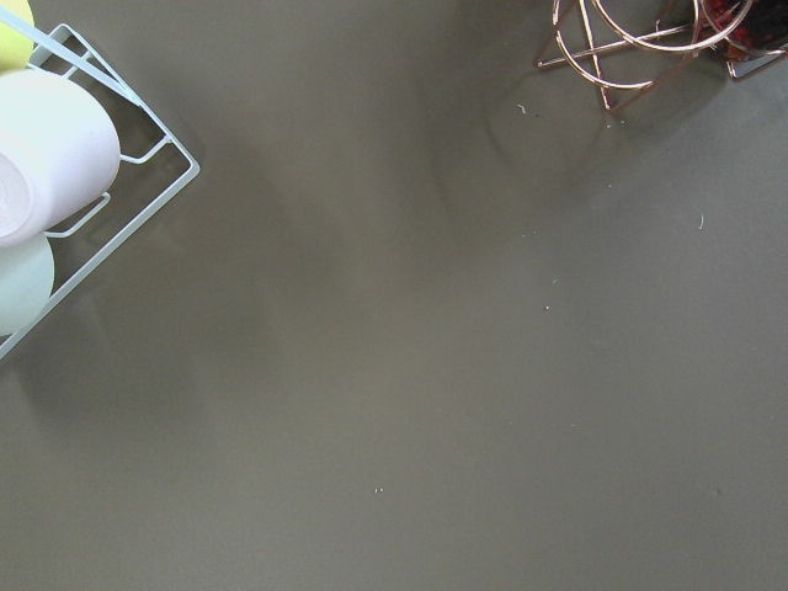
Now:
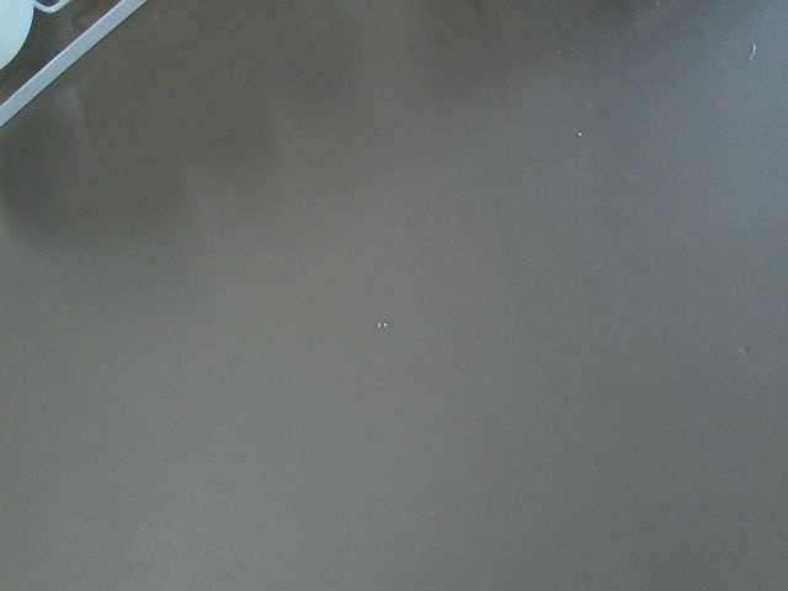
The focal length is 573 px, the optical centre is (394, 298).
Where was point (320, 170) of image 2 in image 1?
[315, 354]
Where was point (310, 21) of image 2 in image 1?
[299, 224]
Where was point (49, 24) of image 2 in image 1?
[65, 244]
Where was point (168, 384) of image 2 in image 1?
[187, 555]
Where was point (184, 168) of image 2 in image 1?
[192, 360]
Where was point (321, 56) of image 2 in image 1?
[310, 253]
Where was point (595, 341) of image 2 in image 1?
[577, 493]
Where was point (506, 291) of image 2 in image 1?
[492, 452]
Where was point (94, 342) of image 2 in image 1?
[118, 520]
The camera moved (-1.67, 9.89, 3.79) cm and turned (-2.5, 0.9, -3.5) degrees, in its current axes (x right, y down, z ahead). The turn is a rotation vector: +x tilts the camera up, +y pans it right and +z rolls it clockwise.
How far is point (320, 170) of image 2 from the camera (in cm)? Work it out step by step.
In image 1: (315, 354)
Lens distortion: small
Corrected for the turn = (315, 354) rotated by (2.5, -0.9, 3.5) degrees = (304, 324)
Disparity in y = 324 - 170 = 154 px
Pixels from centre = 324 - 298 = 26 px
Depth = (focal length · move down - pixels from centre · move ahead) / disparity = (573 · 9.89 - 26 · 3.79) / 154 = (5666.97 - 98.54) / 154 = 5568.43 / 154 = 36.2 cm
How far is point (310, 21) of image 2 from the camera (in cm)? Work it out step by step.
In image 1: (299, 224)
Lens distortion: small
Corrected for the turn = (299, 224) rotated by (2.5, -0.9, 3.5) degrees = (295, 192)
Disparity in y = 192 - 21 = 171 px
Pixels from centre = 192 - 298 = -106 px
Depth = (focal length · move down - pixels from centre · move ahead) / disparity = (573 · 9.89 - (-106) · 3.79) / 171 = (5666.97 - (-401.74)) / 171 = 6068.71 / 171 = 35.5 cm
